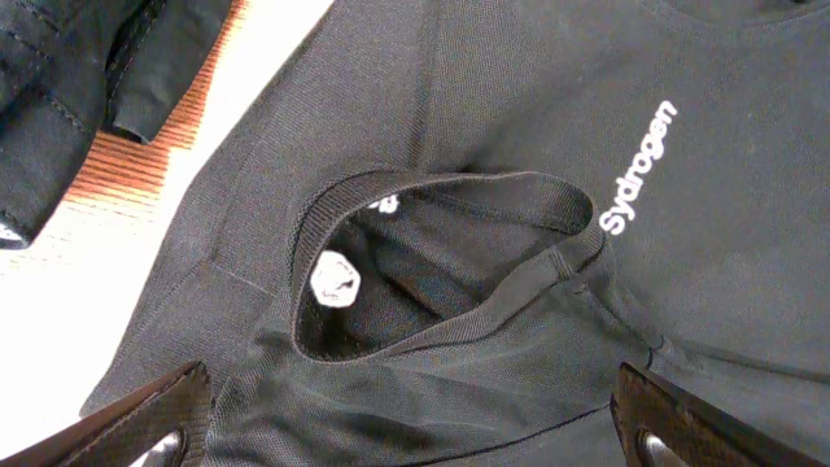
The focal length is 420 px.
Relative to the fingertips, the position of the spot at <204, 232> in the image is higher.
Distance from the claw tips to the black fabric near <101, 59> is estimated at 0.136m.
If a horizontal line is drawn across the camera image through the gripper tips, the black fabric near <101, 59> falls above it.
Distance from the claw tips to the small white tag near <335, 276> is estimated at 0.051m.
